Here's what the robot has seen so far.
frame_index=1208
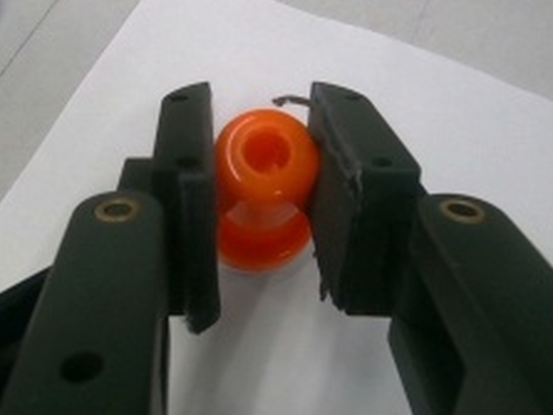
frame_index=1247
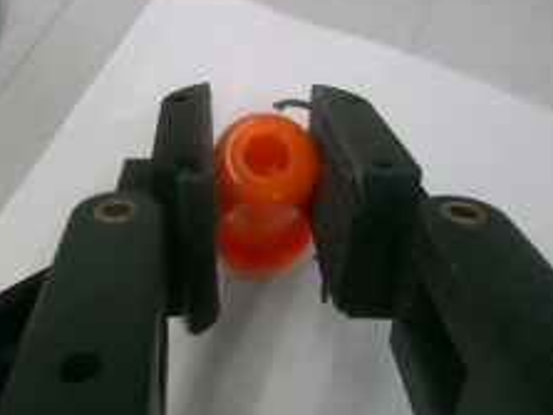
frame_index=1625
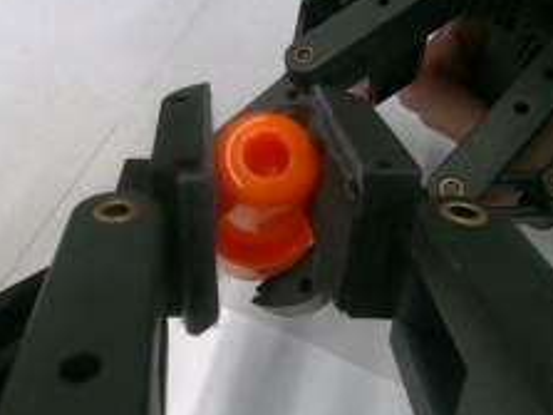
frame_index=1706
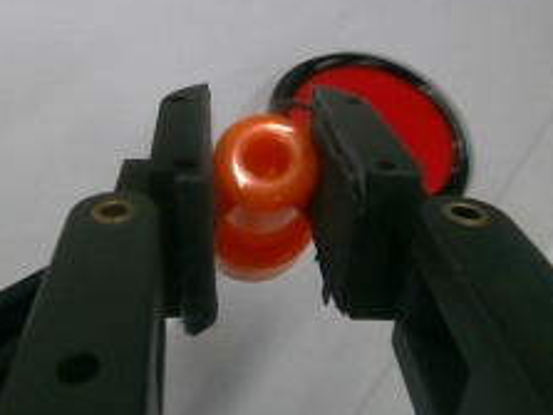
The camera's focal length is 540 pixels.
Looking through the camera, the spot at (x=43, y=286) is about 0.06 m away.
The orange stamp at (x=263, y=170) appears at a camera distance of 0.11 m.
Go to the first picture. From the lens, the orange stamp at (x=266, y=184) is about 0.10 m away.
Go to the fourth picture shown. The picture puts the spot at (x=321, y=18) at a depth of 0.21 m.
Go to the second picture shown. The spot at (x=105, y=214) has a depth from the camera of 0.07 m.
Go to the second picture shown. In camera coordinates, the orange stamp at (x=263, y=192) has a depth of 0.10 m.
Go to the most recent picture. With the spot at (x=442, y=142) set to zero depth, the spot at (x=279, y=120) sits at -0.08 m.
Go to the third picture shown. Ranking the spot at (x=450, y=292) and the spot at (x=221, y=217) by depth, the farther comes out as the spot at (x=221, y=217).
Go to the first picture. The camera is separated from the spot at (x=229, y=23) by 0.14 m.
